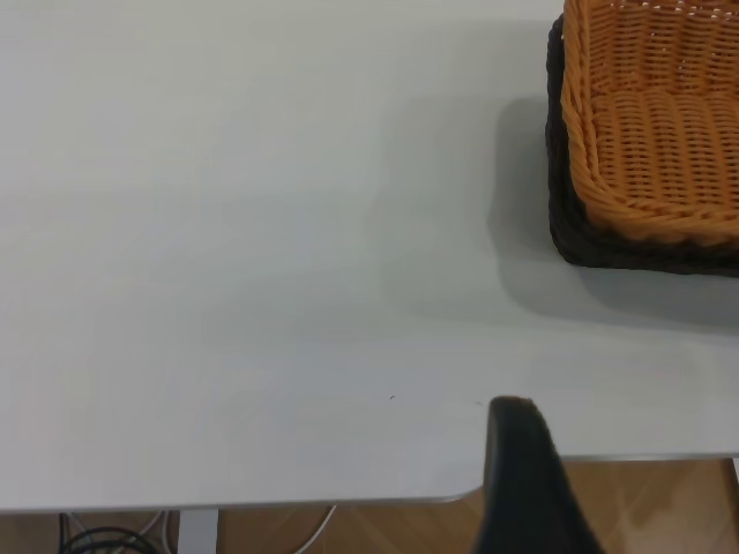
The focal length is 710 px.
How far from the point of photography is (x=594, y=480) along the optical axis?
4.313 ft

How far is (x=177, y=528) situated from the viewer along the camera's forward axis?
121.8 centimetres

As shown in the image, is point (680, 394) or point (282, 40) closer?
point (680, 394)

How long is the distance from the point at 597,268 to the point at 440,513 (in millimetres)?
816

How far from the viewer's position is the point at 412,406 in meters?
0.480

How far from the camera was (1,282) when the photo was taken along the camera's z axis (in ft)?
1.614

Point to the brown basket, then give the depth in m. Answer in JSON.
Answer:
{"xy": [657, 127], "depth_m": 0.572}

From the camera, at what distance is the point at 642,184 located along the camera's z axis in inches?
21.49

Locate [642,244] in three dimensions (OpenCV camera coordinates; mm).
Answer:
(177, -28, 477)

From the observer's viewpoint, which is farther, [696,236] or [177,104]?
[177,104]

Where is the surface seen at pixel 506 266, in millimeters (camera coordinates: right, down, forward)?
(97, -15, 533)

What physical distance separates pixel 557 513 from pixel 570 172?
402mm

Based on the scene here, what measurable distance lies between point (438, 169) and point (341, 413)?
21.4cm

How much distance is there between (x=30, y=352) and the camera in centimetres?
47.3

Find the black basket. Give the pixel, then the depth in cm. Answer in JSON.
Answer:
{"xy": [577, 238], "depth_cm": 48.9}

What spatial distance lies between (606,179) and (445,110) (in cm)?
14.3

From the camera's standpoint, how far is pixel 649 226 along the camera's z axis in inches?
17.74

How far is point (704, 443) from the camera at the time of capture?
1.593 feet
